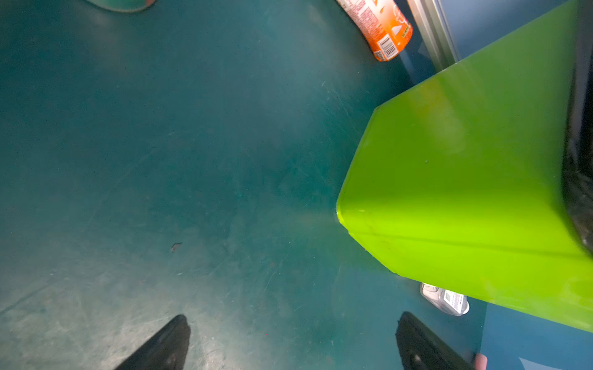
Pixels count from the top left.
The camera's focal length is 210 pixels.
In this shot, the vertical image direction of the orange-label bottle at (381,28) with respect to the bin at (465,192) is up.
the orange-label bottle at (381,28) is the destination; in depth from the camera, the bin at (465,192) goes farther
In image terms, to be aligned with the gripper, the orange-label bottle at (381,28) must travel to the left.
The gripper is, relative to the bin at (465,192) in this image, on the left.
